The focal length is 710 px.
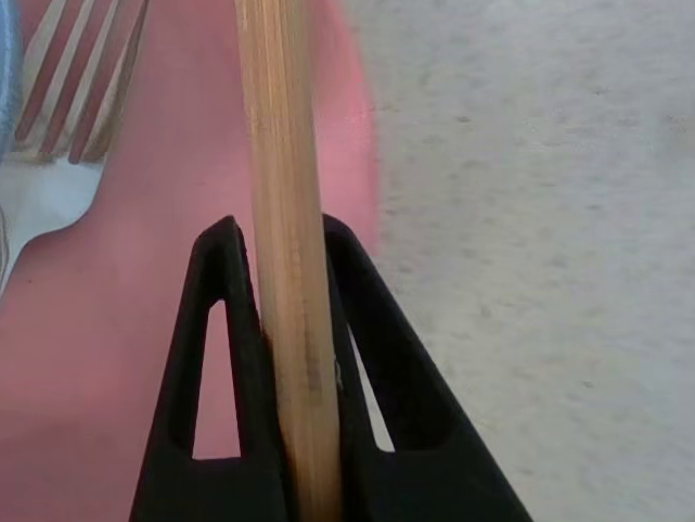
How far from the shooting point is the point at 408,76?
0.223m

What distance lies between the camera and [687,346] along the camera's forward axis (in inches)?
9.88

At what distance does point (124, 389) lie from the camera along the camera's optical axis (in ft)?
0.530

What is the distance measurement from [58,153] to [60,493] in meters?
0.079

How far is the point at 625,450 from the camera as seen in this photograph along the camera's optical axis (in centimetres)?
23.0

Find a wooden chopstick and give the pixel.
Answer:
[277,91]

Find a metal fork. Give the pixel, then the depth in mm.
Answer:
(7, 233), 148 mm

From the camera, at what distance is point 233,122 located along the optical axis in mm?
177

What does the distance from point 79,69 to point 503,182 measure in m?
0.132

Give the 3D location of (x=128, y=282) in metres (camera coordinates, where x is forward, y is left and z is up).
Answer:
(0.166, 0.054, -0.005)

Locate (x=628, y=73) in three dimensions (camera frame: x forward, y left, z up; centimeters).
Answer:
(26.5, -9.5, 6.5)

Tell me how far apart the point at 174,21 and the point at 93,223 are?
56 millimetres

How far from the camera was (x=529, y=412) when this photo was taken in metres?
0.217

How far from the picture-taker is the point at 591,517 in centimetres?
21.8

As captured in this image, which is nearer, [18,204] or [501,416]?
[18,204]

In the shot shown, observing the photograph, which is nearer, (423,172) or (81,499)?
(81,499)

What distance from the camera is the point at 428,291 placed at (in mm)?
210

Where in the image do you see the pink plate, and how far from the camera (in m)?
(138,330), 0.165 m

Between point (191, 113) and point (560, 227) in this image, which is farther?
point (560, 227)

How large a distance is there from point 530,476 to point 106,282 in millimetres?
132
